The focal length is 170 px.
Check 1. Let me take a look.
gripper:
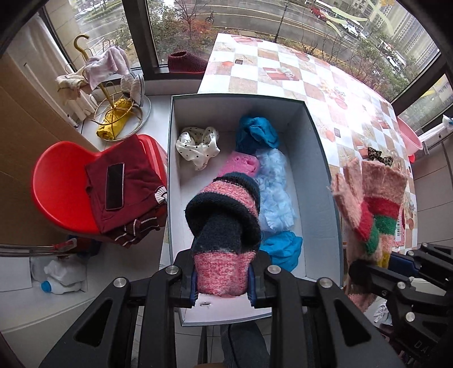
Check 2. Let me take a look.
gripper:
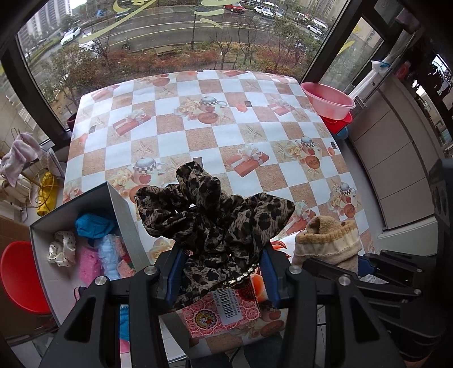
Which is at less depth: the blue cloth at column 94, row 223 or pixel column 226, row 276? pixel column 226, row 276
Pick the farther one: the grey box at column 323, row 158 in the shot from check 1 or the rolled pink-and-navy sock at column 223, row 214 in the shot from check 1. the grey box
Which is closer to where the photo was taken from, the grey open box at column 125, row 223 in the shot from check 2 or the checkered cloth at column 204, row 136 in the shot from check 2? the grey open box
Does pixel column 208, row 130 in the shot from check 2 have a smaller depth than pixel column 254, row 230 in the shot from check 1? no
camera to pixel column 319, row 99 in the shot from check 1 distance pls about 36.1 cm
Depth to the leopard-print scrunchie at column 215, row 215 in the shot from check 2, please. about 10.5 cm
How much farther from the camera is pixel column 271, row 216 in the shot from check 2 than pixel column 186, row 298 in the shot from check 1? 3.3 cm
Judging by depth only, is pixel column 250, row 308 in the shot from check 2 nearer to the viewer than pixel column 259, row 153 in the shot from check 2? yes
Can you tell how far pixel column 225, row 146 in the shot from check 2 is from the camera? about 38.8 cm
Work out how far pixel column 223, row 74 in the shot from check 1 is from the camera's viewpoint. about 34.7 cm
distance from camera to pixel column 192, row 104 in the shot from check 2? about 41.6 cm
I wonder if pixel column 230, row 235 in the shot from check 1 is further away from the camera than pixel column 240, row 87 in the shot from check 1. no
